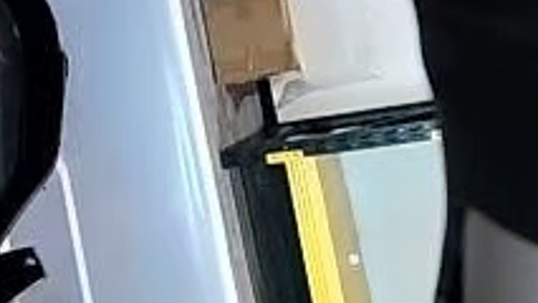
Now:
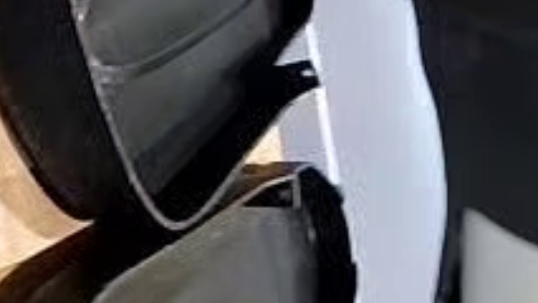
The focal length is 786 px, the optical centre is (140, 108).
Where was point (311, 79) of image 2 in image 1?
[35, 268]
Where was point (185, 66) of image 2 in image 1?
out of view
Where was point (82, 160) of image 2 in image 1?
out of view
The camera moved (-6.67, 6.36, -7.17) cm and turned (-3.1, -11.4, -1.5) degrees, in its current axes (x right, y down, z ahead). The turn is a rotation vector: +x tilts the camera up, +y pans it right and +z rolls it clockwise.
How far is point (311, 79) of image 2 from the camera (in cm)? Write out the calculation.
In image 1: (35, 268)
Lens distortion: small
Without the rotation = (35, 268) rotated by (3.1, 11.4, 1.5) degrees = (189, 222)
Parallax in y = 222 - 79 = 143 px
Pixels from centre = 222 - 108 = 114 px
Depth = (focal length * move down - pixels from centre * move ahead) / parallax = (786 * 6.36 - 114 * (-7.17)) / 143 = (4998.96 - (-817.38)) / 143 = 5816.34 / 143 = 40.7 cm
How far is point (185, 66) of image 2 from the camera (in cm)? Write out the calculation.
In image 1: out of view, so can't triangulate
Depth by eye ≈ 39.4 cm
